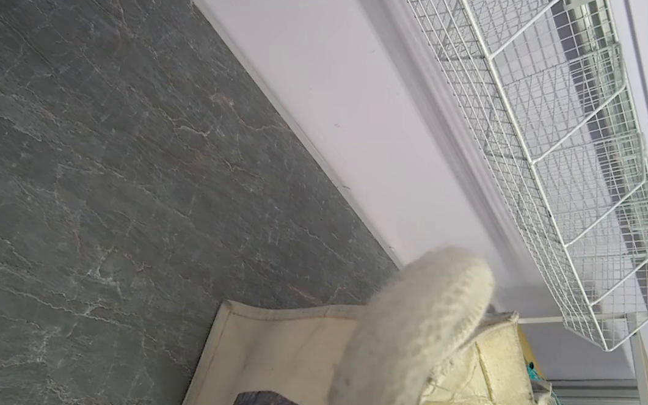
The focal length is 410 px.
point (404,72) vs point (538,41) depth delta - 3.5 inches
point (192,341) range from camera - 16.1 inches
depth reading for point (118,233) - 15.0 inches
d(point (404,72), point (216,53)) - 9.5 inches
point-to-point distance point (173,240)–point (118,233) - 2.2 inches
